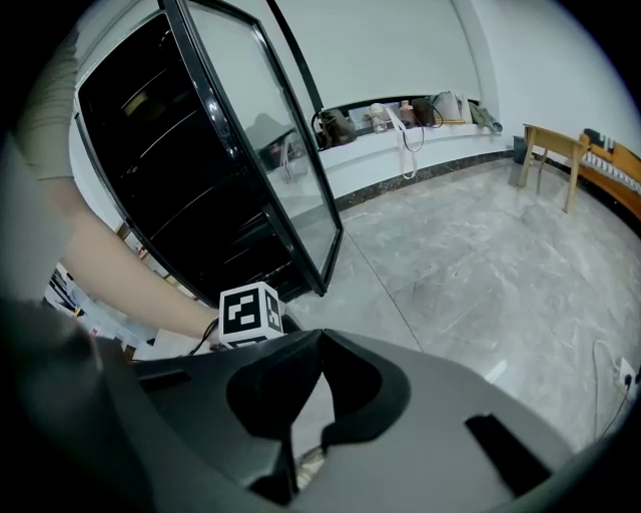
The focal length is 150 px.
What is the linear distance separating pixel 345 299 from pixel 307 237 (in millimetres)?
249

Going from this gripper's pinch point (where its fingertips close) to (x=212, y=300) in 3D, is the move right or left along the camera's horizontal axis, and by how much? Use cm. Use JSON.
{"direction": "left", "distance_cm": 39.0}

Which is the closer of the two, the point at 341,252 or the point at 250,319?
the point at 250,319

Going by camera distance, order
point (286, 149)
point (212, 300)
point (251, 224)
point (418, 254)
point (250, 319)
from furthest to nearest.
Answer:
point (251, 224) > point (418, 254) > point (212, 300) > point (286, 149) > point (250, 319)

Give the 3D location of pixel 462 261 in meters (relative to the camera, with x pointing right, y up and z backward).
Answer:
(0.513, -0.019, -0.441)

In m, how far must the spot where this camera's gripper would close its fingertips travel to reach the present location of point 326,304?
0.441

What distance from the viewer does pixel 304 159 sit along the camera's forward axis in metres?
0.511

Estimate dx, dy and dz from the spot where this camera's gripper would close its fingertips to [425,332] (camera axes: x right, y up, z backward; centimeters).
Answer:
(29.1, -15.8, -24.1)

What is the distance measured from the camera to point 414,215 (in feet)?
2.348

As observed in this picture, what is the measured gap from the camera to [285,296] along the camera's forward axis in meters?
0.563

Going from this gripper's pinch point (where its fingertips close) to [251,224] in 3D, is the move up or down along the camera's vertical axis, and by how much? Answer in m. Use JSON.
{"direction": "up", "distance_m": 0.187}

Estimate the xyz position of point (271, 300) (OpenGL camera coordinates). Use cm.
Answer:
(-6.9, -6.1, -19.8)

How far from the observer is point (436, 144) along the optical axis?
2.623 feet

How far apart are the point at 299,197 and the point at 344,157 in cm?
54.4

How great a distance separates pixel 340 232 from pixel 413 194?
59.2 cm

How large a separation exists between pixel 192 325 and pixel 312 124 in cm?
108.8

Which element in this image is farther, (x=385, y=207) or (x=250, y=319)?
(x=385, y=207)

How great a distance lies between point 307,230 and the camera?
0.516 meters

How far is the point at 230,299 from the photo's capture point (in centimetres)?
17.3

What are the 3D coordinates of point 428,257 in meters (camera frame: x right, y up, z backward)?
(0.405, -0.004, -0.512)

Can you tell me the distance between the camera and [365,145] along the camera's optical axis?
0.770 m

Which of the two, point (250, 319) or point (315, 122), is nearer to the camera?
point (250, 319)

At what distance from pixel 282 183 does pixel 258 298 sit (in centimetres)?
33.7

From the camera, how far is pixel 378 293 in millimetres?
490

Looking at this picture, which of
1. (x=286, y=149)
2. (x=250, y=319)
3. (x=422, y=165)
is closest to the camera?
(x=250, y=319)

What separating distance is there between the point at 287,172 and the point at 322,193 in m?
0.237

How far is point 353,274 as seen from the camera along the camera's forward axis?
1.922 ft
